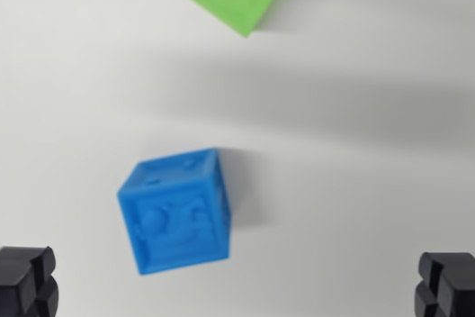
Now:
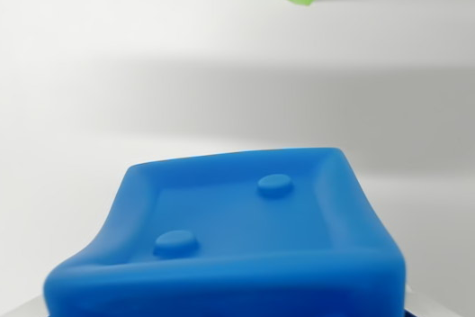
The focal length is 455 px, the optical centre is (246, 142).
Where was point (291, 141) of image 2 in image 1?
[236, 142]
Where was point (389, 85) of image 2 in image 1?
[318, 103]
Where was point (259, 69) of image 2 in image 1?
[214, 82]
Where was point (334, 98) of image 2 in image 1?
[273, 110]
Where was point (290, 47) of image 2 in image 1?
[240, 66]
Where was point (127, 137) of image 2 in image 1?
[101, 128]
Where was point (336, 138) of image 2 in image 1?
[274, 142]
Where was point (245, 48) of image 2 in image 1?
[203, 63]
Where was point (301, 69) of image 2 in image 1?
[248, 85]
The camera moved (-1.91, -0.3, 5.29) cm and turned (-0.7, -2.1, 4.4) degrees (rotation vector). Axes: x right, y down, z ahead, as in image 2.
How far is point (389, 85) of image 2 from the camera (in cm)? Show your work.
Match in image 1: (318, 103)
Lens distortion: small
With the camera's turn undone = (318, 103) rotated by (0.7, 2.1, -4.4) degrees = (332, 91)
Parallax in x = 332 - 389 = -57 px
Pixels from centre = 332 - 246 = 86 px
Depth = (focal length * move right - pixels from centre * move ahead) / parallax = (455 * (-1.91) - 86 * 5.29) / (-57) = (-869.05 - 454.94) / (-57) = -1323.99 / (-57) = 23.2 cm
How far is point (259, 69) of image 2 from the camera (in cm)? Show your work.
Match in image 1: (214, 82)
Lens distortion: small
With the camera's turn undone = (214, 82) rotated by (0.7, 2.1, -4.4) degrees = (226, 78)
Parallax in x = 226 - 259 = -33 px
Pixels from centre = 226 - 246 = -20 px
Depth = (focal length * move right - pixels from centre * move ahead) / parallax = (455 * (-1.91) - (-20) * 5.29) / (-33) = (-869.05 - (-105.8)) / (-33) = -763.25 / (-33) = 23.1 cm
